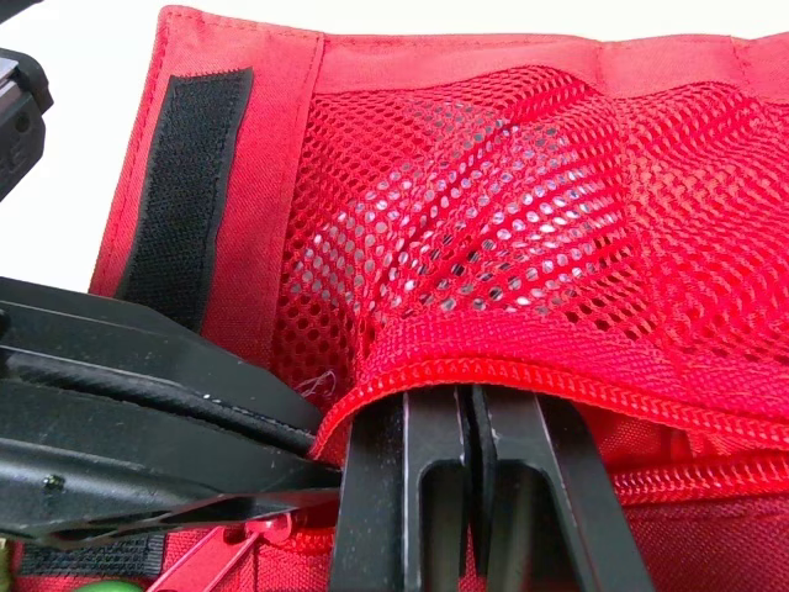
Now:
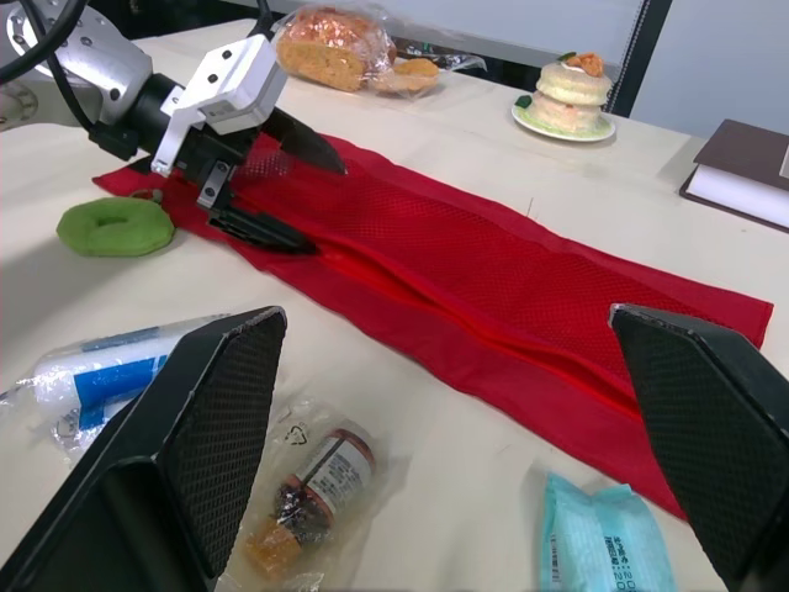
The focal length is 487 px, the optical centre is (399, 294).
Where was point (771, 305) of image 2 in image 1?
out of view
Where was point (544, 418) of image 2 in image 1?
out of view
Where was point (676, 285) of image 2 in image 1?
out of view
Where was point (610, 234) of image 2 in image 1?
out of view
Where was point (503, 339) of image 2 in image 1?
out of view
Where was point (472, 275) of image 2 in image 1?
out of view
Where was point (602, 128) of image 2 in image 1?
out of view
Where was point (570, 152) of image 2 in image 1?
out of view
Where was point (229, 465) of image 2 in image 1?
on the gripper
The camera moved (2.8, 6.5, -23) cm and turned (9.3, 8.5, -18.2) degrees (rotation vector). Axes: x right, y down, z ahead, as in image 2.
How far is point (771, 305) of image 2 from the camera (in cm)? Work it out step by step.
Same point in image 1: out of view, so can't triangulate
Depth ≈ 35.8 cm
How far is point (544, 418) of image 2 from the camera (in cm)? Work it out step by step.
Same point in image 1: out of view, so can't triangulate
Depth ≈ 25.6 cm
